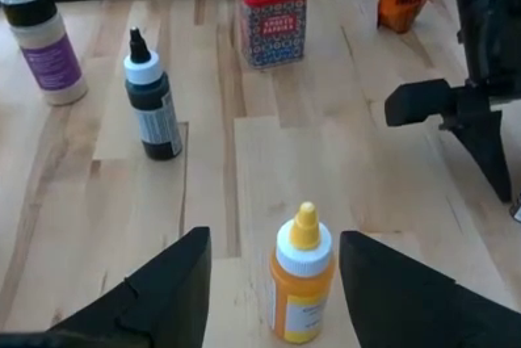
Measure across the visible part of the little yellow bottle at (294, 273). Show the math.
Real span ≈ 3.1 cm
Edge pixels: (270, 273), (332, 273)
Span in pixels = 332 - 270 = 62 px
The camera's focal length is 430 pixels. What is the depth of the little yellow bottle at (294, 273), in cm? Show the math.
Distance = focal length × real span / span in pixels = 430 × 3.1 / 62 = 21.5 cm
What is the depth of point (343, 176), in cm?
35.9
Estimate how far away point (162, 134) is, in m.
0.361
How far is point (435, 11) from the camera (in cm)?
53.2
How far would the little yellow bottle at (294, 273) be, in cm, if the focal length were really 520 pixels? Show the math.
Distance = focal length × real span / span in pixels = 520 × 3.1 / 62 = 26.0 cm
